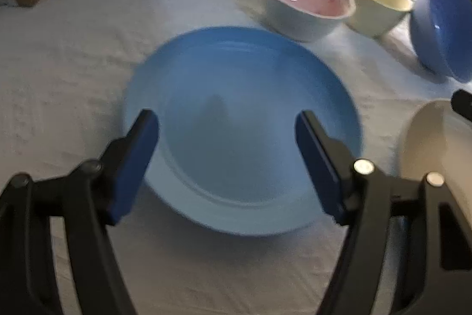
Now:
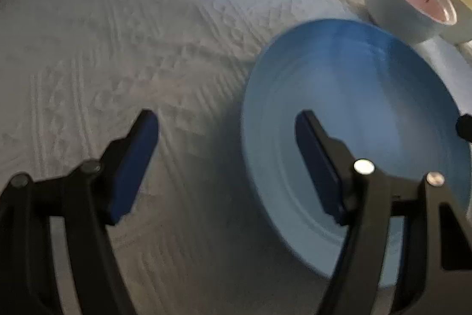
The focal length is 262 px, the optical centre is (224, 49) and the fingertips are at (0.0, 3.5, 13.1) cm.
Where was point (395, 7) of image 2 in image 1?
[283, 11]
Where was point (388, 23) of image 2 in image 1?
[282, 26]
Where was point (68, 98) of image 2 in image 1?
[31, 105]
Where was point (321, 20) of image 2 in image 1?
[207, 29]
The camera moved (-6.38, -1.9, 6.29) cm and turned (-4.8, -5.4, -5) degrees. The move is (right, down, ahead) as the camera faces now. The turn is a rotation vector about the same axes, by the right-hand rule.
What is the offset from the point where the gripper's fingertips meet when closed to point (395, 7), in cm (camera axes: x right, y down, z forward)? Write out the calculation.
Match in image 1: (283, 11)
Lens distortion: too large to triangulate
Estimated depth ≈ 19.4 cm
Right of the camera ≈ 15.1 cm
Down from the camera ≈ -3.7 cm
From the fingertips = (right, down, depth) − fingertips = (15.1, -3.7, 19.4) − (0.0, 3.5, 13.1) = (15.1, -7.2, 6.3) cm
Between the fingers? no
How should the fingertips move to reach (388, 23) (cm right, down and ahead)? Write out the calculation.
Match in image 1: (282, 26)
Lens distortion: too large to triangulate
Estimated depth ≈ 21.4 cm
Right of the camera ≈ 15.6 cm
Down from the camera ≈ -2.5 cm
From the fingertips = (right, down, depth) − fingertips = (15.6, -2.5, 21.4) − (0.0, 3.5, 13.1) = (15.6, -6.0, 8.3) cm
Between the fingers? no
